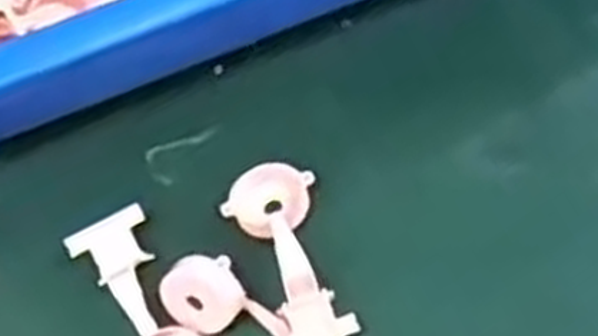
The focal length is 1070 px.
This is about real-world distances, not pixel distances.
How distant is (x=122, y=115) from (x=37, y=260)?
0.07 meters

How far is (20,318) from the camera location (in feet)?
1.40

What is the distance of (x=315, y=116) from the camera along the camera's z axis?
435mm

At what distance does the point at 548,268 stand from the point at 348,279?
0.08 metres

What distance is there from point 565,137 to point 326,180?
0.315 feet

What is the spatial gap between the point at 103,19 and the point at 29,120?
0.05m

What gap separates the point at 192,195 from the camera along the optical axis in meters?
0.43

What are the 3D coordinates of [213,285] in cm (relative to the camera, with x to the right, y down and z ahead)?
(-2.9, 4.1, 39.5)

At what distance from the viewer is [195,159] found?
438 mm

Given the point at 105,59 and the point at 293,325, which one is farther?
the point at 105,59

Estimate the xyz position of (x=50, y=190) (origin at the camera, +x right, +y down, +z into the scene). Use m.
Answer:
(-0.096, 0.008, 0.445)

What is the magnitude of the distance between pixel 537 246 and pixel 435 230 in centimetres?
3.9

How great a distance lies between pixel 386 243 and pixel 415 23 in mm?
96

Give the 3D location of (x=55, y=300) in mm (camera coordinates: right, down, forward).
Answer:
(-90, 49, 425)

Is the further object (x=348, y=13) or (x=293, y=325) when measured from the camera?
(x=348, y=13)

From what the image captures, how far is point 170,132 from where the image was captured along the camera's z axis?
17.53 inches

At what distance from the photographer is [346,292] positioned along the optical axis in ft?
1.34

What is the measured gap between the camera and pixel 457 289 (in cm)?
40.1

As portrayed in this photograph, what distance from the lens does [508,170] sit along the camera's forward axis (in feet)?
1.36

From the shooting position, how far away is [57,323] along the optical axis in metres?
0.42
